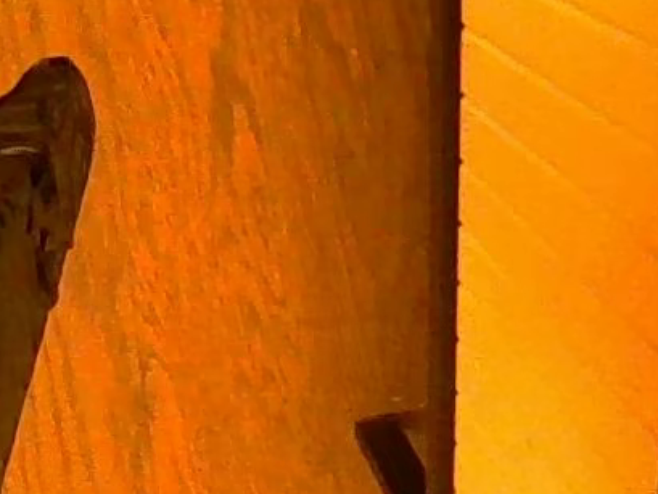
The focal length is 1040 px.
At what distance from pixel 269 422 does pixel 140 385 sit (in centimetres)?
6.5

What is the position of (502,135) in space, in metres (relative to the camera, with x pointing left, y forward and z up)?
(-0.047, 0.278, 0.030)

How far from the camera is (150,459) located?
1.577ft

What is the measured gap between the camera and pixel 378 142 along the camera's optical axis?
0.448 metres

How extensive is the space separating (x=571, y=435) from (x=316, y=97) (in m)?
0.209

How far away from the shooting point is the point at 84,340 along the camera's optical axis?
1.460 feet

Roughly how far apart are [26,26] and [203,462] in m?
0.216

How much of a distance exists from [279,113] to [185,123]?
3.9 cm

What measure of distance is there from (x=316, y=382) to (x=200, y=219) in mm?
103

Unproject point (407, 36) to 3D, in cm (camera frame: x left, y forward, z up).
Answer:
(-3.3, 43.0, 8.9)

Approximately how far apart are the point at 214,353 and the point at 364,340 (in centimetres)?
7.1

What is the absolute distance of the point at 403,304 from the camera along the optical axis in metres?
0.488

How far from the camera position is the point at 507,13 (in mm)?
261

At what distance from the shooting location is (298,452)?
19.90 inches

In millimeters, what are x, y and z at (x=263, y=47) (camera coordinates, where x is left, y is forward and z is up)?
(27, 414, 80)

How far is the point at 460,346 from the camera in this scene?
34.8 centimetres

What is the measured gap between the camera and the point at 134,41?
39.9cm

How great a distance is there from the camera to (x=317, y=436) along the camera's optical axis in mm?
505
